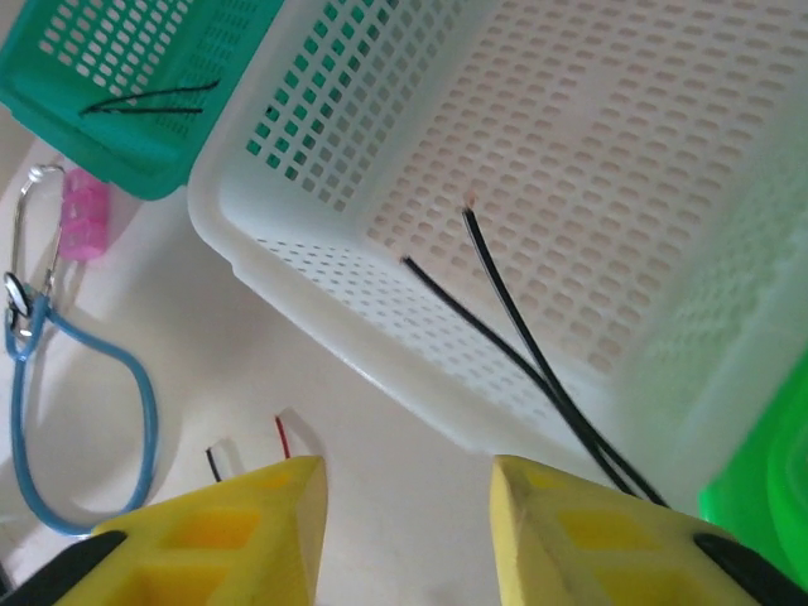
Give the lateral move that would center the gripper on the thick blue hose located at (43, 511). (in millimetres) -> 297 millimetres left
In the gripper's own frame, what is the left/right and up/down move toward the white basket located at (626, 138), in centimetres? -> 11.9 centimetres right / 3.2 centimetres up
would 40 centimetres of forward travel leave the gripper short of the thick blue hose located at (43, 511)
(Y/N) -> N
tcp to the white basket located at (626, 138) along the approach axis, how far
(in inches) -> 8.4 inches
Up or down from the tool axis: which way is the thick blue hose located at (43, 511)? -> down
